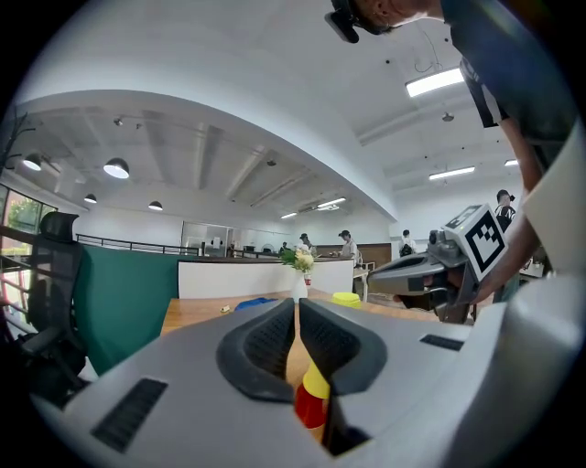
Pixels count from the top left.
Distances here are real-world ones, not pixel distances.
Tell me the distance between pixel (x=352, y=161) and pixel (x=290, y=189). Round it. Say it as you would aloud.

three hundred three centimetres

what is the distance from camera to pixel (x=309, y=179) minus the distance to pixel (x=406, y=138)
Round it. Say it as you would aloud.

two hundred fourteen centimetres

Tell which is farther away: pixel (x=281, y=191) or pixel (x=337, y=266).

pixel (x=281, y=191)

